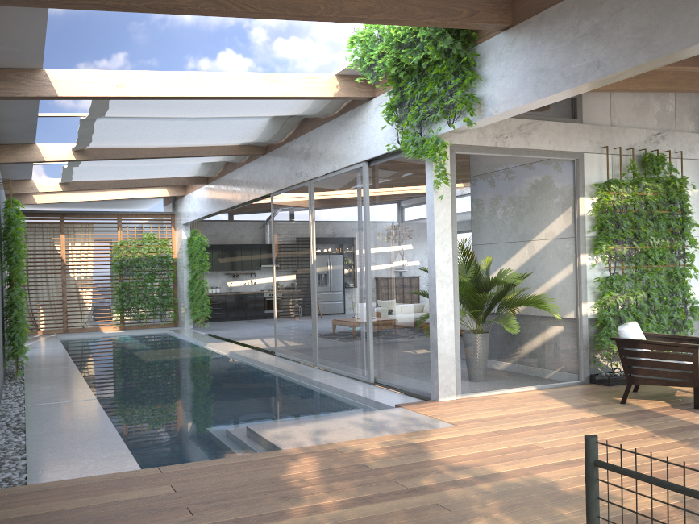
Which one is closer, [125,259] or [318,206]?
[318,206]

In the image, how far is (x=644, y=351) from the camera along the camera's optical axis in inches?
266

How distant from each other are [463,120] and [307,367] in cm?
513

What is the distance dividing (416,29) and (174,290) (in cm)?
1431

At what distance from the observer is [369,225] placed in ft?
28.8

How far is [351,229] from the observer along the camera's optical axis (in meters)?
9.18

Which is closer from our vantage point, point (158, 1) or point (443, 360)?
point (158, 1)

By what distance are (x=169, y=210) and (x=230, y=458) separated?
15.1m

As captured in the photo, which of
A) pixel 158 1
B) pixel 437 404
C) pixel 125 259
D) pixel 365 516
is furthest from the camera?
pixel 125 259

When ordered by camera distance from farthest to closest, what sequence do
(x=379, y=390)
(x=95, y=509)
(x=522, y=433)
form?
(x=379, y=390)
(x=522, y=433)
(x=95, y=509)

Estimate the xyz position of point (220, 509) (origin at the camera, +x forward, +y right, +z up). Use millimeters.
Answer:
(4113, -745, -1432)

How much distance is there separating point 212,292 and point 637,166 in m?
15.2

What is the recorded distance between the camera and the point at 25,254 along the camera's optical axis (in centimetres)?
1014

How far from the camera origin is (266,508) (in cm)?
412

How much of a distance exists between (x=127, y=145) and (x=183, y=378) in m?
3.78

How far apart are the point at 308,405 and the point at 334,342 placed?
2034mm

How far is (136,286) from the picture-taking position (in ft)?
62.5

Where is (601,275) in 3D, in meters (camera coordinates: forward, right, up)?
(8.28, 2.93, -0.16)

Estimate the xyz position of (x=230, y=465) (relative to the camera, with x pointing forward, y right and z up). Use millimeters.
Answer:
(5069, -848, -1448)

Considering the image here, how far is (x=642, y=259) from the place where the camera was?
822 cm

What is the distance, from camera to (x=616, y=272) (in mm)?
8381

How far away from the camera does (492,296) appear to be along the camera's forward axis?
7.66 metres

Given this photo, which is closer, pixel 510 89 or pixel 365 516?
pixel 365 516
